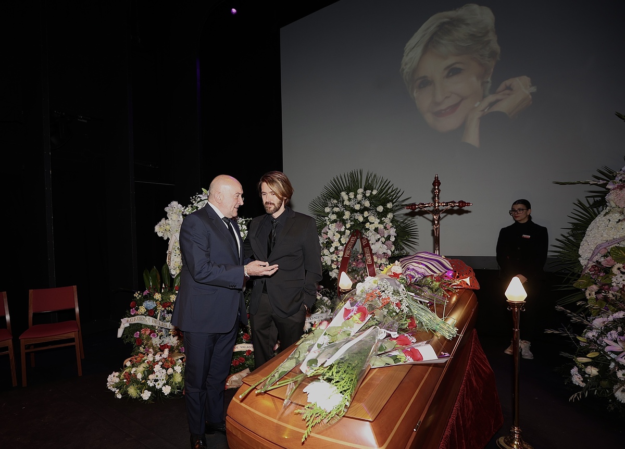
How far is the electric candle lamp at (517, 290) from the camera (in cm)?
190.8
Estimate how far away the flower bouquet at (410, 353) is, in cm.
128.5
